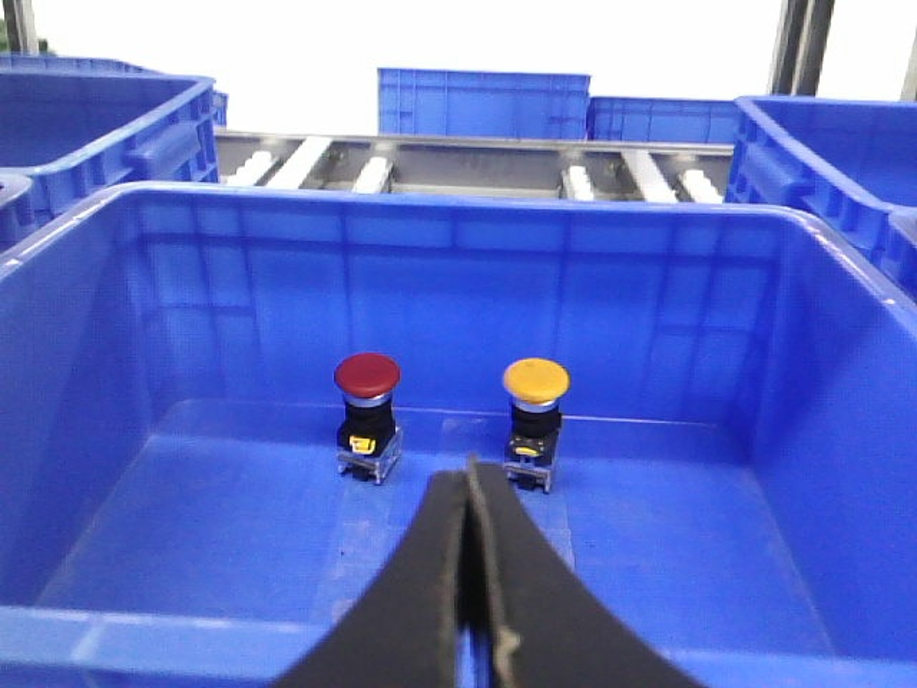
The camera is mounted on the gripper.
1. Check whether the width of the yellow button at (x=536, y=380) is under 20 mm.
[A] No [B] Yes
[A]
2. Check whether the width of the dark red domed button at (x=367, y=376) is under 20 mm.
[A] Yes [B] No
[B]
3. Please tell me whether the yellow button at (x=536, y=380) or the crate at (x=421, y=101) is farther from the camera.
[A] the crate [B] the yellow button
[A]
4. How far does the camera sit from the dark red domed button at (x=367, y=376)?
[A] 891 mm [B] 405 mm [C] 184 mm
[B]
